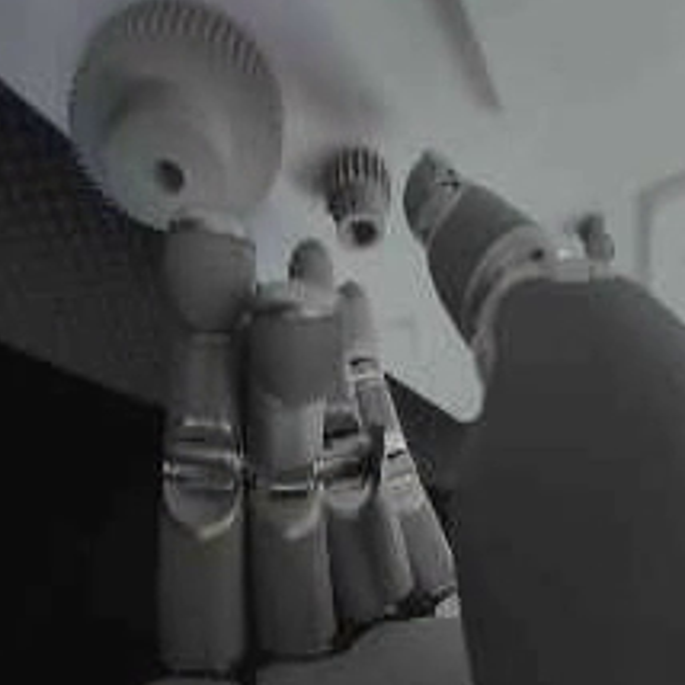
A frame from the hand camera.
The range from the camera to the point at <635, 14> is 7.9 centimeters.
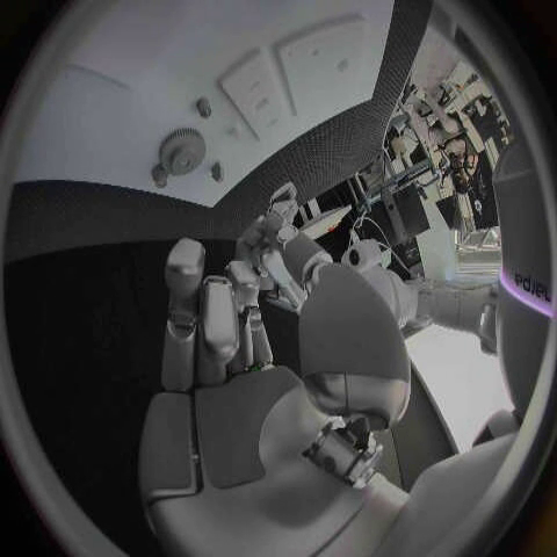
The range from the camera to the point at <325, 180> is 50.8 centimeters.
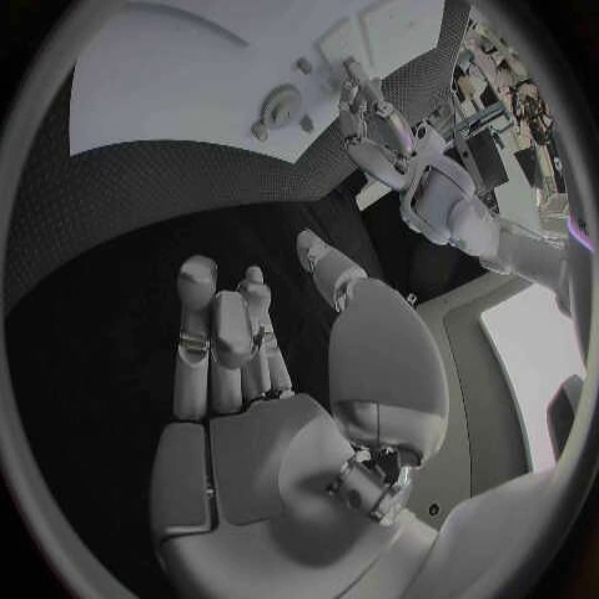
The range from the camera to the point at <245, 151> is 23.0 centimeters.
